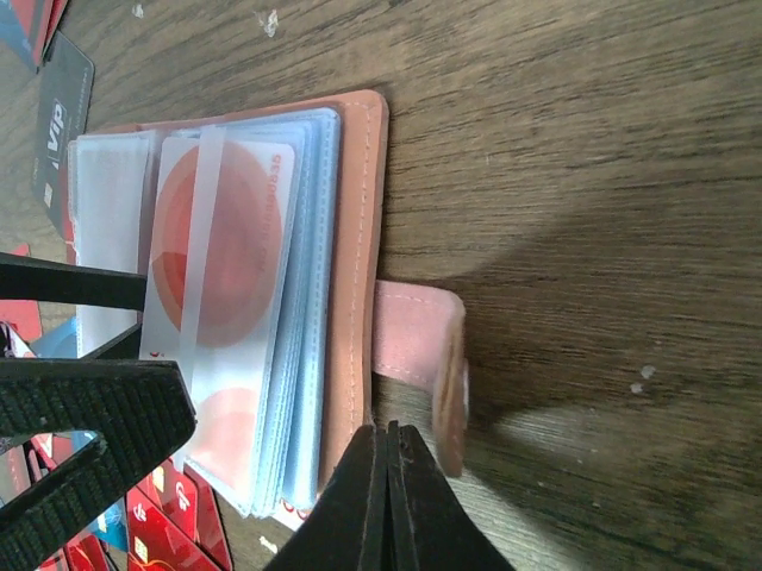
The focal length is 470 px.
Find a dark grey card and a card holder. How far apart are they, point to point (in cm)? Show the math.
Dark grey card: pixel (60, 119), depth ≈ 21.5 cm
Card holder: pixel (358, 238), depth ≈ 10.0 cm
Difference in the image plane ≈ 16.0 cm
Depth difference = 21.5 - 10.0 = 11.5 cm
Distance = √(difference in the image plane² + depth difference²) = √(16.0² + 11.5²) = 19.7 cm
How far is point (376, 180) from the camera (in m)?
0.099
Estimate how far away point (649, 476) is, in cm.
7.5
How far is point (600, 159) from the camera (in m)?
0.076
